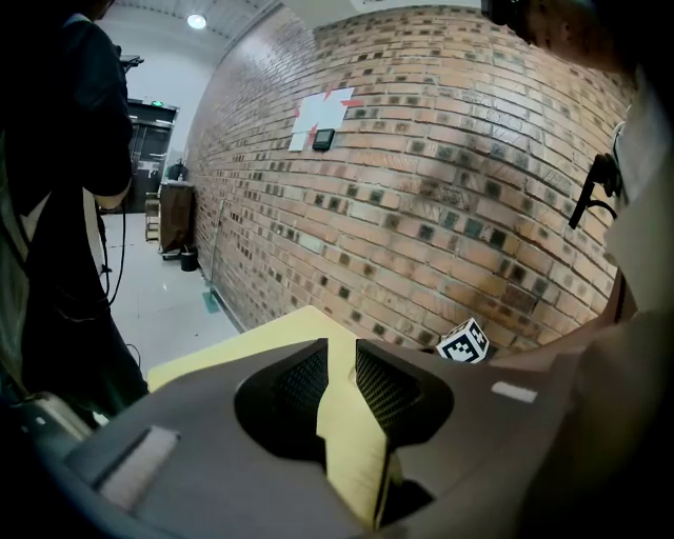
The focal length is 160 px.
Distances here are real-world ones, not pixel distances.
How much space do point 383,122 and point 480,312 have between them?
26.63 inches

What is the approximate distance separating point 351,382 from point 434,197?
580 millimetres

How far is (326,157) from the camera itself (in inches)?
21.70

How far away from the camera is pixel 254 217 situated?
858 millimetres

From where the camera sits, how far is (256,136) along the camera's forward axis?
789 millimetres

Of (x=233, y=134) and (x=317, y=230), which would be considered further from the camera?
(x=233, y=134)

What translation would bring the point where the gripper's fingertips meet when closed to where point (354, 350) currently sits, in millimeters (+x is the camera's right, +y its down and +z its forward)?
(47, 240, 408)

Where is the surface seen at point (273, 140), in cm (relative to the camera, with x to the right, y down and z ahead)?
(-36.2, -70.1, 70.4)

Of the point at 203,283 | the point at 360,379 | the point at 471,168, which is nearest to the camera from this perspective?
the point at 360,379

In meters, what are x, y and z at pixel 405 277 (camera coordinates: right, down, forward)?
(0.209, 0.033, 0.471)

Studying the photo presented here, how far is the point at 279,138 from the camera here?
2.221ft

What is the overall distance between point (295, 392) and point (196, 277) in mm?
2308

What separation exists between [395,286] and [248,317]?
1.093 m

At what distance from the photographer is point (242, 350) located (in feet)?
1.221

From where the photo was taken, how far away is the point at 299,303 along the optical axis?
29.07 inches

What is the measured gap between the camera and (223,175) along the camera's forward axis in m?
1.079

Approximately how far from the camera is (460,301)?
0.391 meters

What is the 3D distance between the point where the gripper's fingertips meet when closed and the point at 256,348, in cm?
41.4

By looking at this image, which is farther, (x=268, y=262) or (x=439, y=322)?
(x=268, y=262)

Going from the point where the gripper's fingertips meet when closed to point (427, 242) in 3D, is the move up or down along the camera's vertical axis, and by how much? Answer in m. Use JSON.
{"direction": "up", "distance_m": 0.124}

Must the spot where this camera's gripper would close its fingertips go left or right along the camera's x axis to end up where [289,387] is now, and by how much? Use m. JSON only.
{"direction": "left", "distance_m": 0.031}

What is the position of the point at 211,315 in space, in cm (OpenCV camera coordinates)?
(-122.7, 46.7, 125.2)

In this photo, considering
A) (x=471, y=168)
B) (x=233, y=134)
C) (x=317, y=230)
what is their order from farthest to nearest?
(x=233, y=134) > (x=317, y=230) > (x=471, y=168)

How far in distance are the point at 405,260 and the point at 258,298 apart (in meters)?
0.891

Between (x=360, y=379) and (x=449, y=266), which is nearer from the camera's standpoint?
(x=360, y=379)

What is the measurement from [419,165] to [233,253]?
4.115 ft

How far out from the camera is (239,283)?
1069 millimetres
